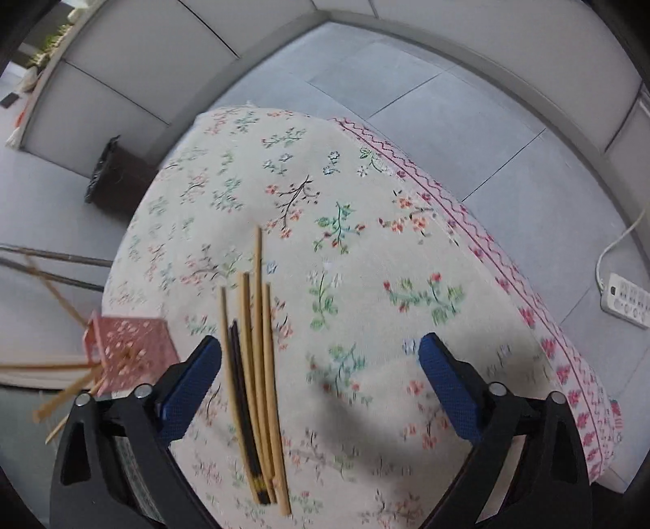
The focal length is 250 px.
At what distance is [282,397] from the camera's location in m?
0.184

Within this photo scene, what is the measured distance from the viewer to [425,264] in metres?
0.155

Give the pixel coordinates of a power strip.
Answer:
(622,299)

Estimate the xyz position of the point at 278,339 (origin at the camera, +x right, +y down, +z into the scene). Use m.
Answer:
(-0.034, 0.058, 0.196)

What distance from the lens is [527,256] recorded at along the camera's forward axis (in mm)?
328

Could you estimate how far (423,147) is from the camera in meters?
0.443

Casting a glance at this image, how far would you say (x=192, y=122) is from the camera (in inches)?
33.25

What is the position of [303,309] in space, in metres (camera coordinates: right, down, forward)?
(-0.013, 0.032, 0.192)

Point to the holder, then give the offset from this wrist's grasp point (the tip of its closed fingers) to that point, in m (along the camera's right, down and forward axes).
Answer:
[129,354], offset (-0.199, 0.052, 0.062)

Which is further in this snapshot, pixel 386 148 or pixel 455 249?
pixel 386 148

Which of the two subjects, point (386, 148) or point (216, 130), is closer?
point (386, 148)

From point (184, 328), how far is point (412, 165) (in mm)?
284

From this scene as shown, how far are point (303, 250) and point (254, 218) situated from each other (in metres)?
0.060

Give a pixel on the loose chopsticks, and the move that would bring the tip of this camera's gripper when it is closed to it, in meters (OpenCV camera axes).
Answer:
(254, 367), offset (-0.057, 0.048, 0.068)

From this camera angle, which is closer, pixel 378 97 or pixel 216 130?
pixel 216 130

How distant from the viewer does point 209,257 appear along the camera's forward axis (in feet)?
0.782

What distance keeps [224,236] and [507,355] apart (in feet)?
0.840

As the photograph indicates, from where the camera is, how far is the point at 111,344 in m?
0.176

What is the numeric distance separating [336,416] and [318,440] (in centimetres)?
2.9

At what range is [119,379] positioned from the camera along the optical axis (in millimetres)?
165
